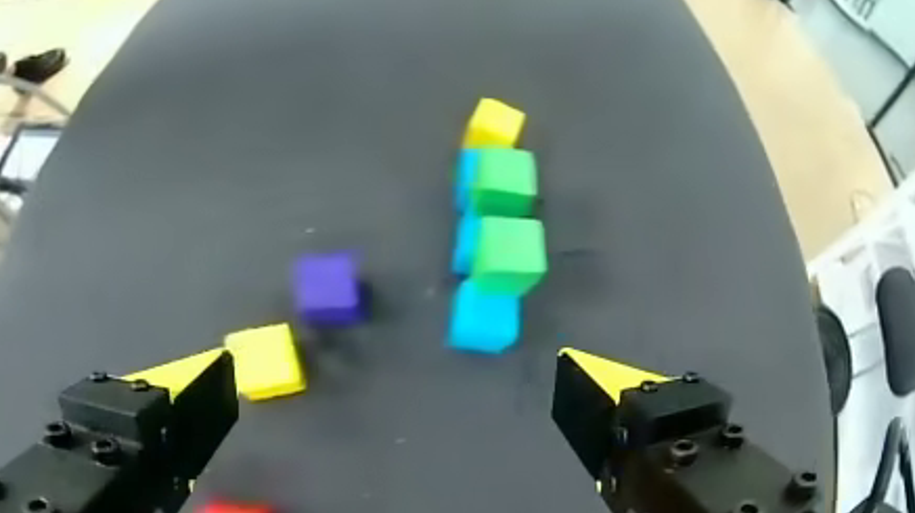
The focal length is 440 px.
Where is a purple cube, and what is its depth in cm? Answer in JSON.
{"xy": [325, 283], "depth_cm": 21.9}
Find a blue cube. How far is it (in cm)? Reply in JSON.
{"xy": [484, 325], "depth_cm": 21.6}
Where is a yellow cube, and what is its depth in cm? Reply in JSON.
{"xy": [269, 371], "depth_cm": 19.1}
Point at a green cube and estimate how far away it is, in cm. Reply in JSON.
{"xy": [511, 246], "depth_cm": 20.8}
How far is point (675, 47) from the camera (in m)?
0.44
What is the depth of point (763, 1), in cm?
245.8
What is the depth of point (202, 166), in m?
0.29
